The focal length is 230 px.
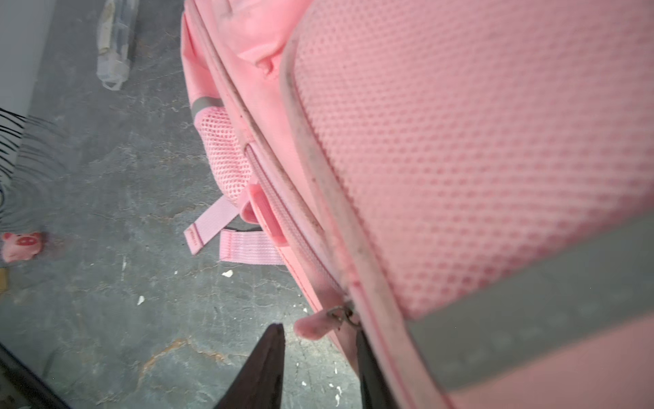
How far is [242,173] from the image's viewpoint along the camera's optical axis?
0.165 m

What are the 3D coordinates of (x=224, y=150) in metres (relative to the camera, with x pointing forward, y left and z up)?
(0.172, 0.071, 0.037)

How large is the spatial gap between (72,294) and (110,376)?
11.6cm

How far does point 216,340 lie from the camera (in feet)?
0.666

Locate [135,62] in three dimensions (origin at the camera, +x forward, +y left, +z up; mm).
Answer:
(295, 238, 170)

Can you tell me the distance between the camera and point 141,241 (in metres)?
0.252

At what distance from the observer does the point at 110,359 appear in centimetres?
24.7

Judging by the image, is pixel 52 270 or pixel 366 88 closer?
pixel 366 88

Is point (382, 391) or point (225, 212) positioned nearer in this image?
point (382, 391)

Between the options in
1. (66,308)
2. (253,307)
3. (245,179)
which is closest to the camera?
(245,179)

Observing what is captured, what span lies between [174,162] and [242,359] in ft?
0.649

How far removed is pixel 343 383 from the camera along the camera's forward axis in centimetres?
16.1

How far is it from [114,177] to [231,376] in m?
0.260

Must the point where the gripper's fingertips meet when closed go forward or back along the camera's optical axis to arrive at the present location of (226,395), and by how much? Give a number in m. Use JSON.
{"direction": "back", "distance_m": 0.035}

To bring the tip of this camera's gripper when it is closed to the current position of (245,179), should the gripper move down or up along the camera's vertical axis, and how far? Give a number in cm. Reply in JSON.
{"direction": "up", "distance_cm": 6.6}

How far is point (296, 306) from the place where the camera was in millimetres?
180

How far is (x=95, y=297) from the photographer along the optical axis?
26.7 cm

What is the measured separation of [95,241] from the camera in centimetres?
28.0

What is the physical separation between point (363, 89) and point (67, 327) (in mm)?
424

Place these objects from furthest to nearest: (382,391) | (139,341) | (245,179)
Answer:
1. (139,341)
2. (245,179)
3. (382,391)

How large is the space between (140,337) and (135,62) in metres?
0.311

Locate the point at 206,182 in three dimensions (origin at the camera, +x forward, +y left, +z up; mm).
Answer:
(228, 113, 19)

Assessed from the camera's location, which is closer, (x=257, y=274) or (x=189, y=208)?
(x=257, y=274)

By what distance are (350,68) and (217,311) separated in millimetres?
214

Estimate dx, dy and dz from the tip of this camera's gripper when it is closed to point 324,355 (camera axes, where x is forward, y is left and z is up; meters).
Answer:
(0.074, -0.004, -0.055)

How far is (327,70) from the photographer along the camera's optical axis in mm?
71

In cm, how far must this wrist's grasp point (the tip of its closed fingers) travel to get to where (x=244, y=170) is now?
11.4
